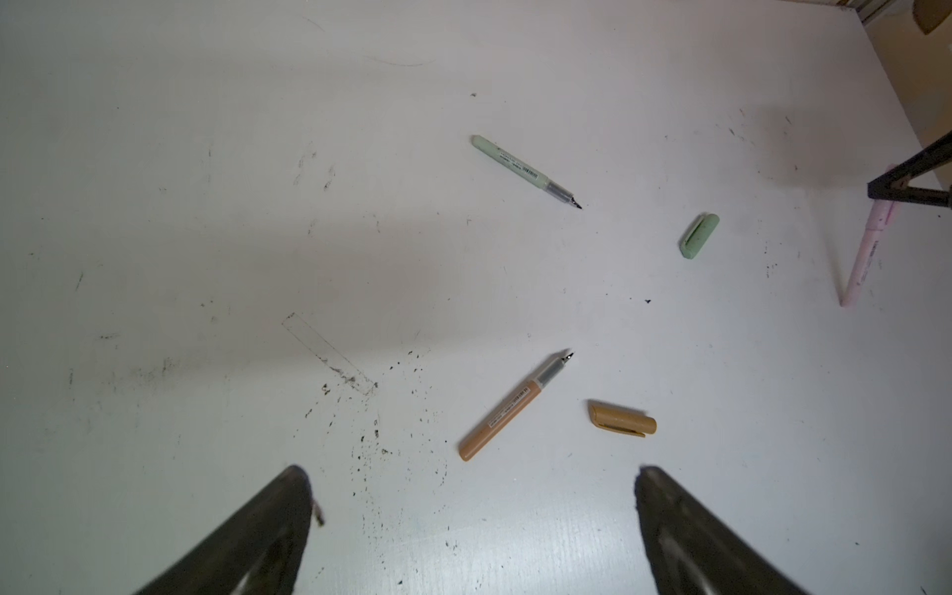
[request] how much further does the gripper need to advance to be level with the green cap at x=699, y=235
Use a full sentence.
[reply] Looking down the gripper's axis, the fingertips are behind the green cap at x=699, y=235 by 10.5 inches.
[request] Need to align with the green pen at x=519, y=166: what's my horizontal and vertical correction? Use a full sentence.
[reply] The lateral and vertical move bringing the gripper in line with the green pen at x=519, y=166 is 1.7 inches right and 1.9 inches up.
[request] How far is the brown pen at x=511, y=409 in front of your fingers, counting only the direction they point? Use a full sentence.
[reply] Projected onto the approach axis, the distance from the fingertips to the brown pen at x=511, y=409 comes to 5.4 inches.
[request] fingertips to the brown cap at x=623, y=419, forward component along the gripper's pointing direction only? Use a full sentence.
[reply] The forward distance from the fingertips along the gripper's pointing direction to the brown cap at x=623, y=419 is 5.5 inches.
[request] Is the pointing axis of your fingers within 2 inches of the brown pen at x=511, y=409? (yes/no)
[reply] No
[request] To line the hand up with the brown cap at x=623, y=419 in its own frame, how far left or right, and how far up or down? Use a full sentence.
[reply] Aligning the claw with the brown cap at x=623, y=419 in the end effector's frame takes 4.8 inches right and 4.7 inches down.
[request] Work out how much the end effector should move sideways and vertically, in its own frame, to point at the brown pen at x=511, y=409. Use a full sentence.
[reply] To line the gripper up with the brown pen at x=511, y=409 in its own frame, it should move 1.1 inches right and 4.2 inches down.
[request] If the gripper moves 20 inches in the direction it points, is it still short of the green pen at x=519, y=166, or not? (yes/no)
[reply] No
